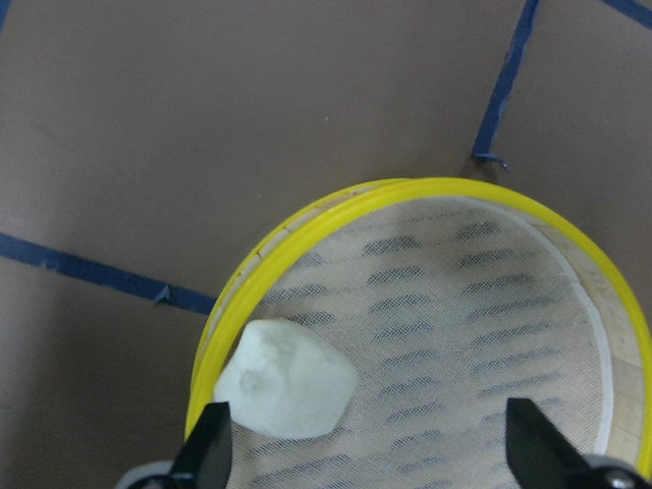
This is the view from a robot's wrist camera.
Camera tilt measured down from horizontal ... 77 deg
